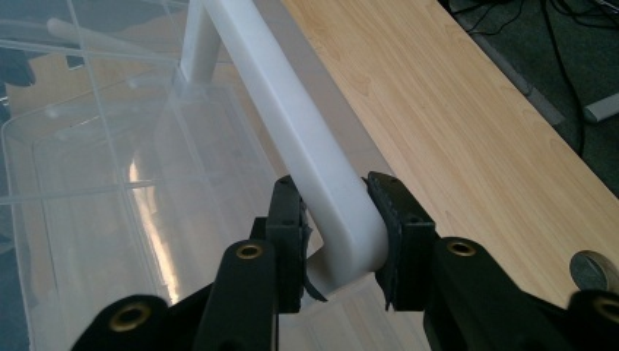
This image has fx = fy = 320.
- point (603, 142) distance from lens (cm): 113.6
- far object point (409, 152) vs point (378, 199): point (409, 152)
- point (507, 151) or point (561, 41) farther away: point (561, 41)
- closer to viewer point (275, 94) vs point (599, 54): point (275, 94)
